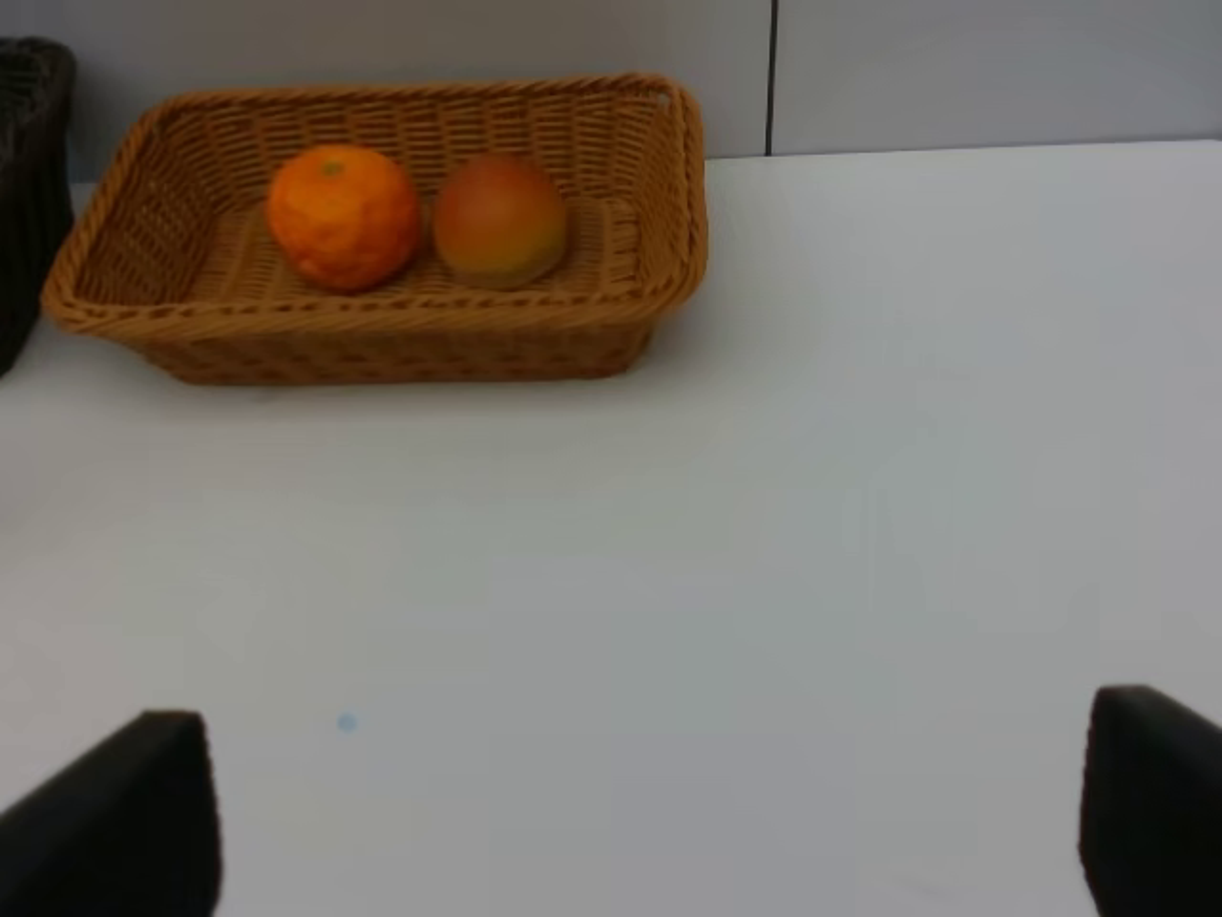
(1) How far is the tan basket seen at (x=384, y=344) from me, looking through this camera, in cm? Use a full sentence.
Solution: Seen from the camera, the tan basket seen at (x=384, y=344) lies at a depth of 53cm.
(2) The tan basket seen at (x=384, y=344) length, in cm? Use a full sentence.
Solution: Tip to tip, the tan basket seen at (x=384, y=344) measures about 30cm.
